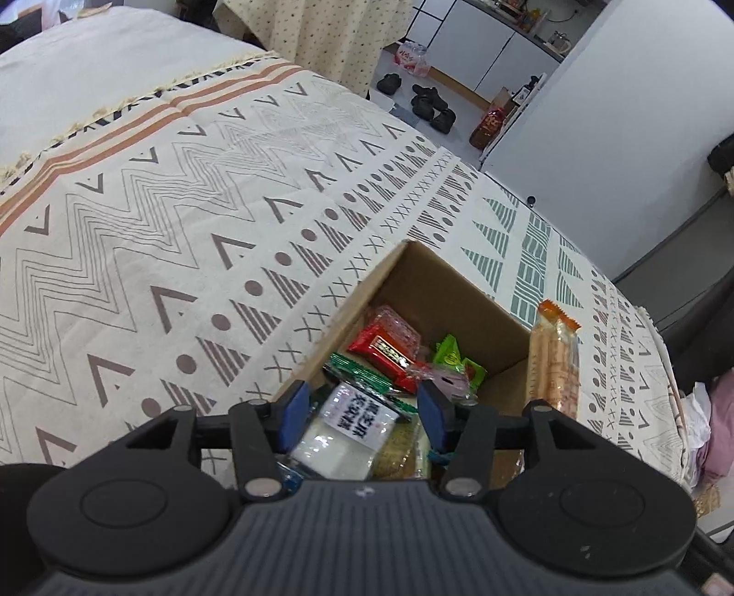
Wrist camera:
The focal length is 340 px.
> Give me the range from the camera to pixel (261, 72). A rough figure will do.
about 51 centimeters
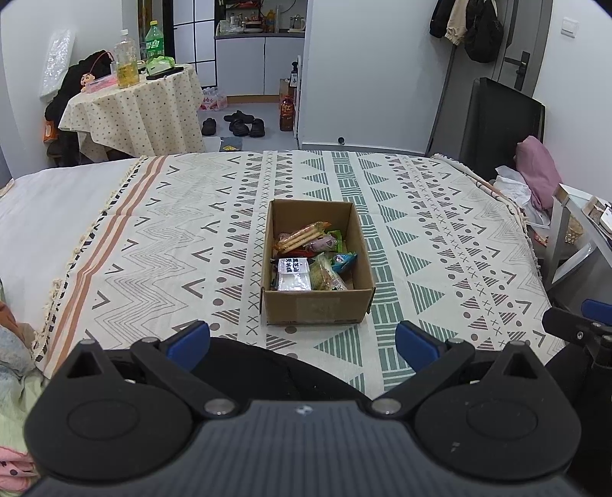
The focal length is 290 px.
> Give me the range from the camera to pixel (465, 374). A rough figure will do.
about 8 centimeters
